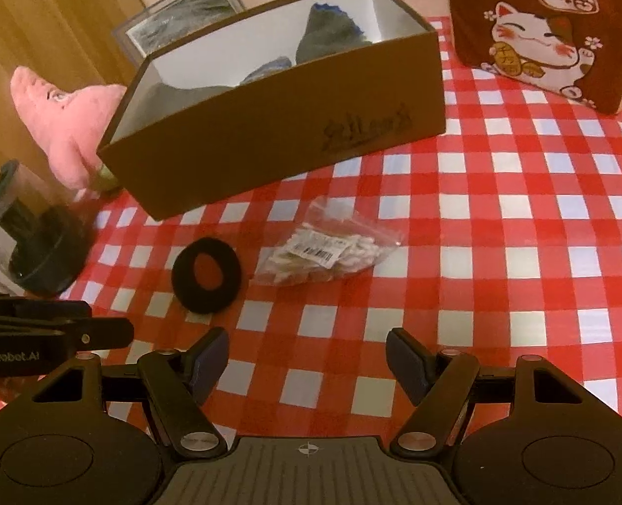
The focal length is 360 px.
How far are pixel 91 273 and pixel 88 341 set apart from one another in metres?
0.274

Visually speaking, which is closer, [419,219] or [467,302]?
[467,302]

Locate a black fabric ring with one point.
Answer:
[206,275]

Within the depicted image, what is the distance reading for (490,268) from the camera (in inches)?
10.37

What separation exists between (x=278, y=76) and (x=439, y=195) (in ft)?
0.572

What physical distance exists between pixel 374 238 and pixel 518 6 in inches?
12.05

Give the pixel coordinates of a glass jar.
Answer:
(31,240)

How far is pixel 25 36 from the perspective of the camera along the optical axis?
370 mm

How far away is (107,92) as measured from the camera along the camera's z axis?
415 mm

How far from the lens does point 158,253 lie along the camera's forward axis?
38.4 centimetres

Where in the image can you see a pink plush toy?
(66, 126)

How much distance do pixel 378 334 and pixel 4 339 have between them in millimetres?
235

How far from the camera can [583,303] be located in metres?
0.221

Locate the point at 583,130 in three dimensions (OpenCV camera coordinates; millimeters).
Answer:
(290, -128, 300)

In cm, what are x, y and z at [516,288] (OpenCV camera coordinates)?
(15.4, 2.7, 24.8)

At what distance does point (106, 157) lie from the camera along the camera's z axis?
323 mm

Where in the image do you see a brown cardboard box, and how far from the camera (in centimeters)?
(279, 141), 34.3 centimeters

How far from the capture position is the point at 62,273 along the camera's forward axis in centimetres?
38.3

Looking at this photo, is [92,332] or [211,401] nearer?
[92,332]

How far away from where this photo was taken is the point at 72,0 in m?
0.429

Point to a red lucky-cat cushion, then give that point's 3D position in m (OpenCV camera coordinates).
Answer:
[542, 2], at (0.241, -0.258, 0.262)

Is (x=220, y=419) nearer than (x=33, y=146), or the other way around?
(x=220, y=419)
